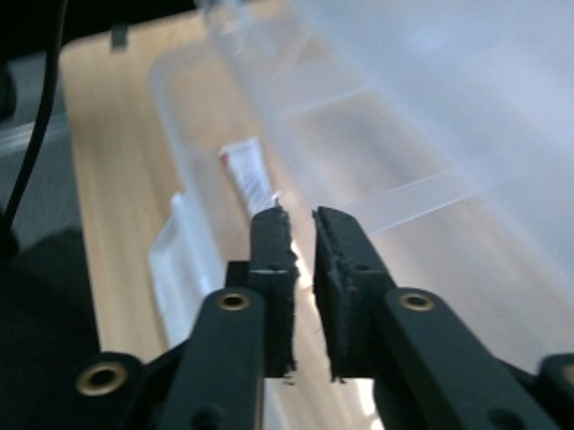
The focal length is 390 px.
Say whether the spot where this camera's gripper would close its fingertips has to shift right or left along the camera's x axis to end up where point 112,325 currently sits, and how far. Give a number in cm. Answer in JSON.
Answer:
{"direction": "left", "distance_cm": 12.4}

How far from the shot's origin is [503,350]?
256mm

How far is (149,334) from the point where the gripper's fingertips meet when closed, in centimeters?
19.0

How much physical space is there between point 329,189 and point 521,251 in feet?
0.495

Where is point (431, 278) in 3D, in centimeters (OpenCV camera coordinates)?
(10.3, 4.6, 28.4)

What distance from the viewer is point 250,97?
40.0 cm

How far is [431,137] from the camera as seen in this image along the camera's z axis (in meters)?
0.367

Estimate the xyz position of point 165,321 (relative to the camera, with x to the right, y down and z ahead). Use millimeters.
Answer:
(-66, 58, 209)

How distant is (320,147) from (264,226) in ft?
0.867

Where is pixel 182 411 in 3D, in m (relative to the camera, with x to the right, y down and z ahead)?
(-0.013, 0.024, 0.046)

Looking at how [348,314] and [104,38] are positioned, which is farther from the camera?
[104,38]

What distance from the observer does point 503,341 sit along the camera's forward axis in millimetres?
260

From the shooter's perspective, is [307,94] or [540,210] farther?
[307,94]

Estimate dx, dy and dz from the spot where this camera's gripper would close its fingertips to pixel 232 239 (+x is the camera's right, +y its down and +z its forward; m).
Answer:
(-0.046, 0.012, 0.188)

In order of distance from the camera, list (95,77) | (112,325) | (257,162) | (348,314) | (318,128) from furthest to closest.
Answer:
(95,77)
(318,128)
(257,162)
(112,325)
(348,314)

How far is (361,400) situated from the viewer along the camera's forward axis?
0.237 metres

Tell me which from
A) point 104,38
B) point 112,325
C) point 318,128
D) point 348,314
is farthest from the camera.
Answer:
point 104,38

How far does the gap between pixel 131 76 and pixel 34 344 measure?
295 mm

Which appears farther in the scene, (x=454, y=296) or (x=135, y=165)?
(x=135, y=165)

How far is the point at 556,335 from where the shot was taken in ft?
0.859

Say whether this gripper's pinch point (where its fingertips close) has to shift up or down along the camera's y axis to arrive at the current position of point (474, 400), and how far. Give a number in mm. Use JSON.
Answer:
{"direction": "down", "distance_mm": 17}

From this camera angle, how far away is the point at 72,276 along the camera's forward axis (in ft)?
1.213

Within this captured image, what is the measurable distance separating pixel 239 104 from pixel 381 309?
1.160 feet

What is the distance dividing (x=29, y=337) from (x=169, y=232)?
0.474 ft

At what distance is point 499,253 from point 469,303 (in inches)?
2.03

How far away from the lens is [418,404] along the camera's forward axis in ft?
0.181

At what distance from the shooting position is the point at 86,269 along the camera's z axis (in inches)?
14.80
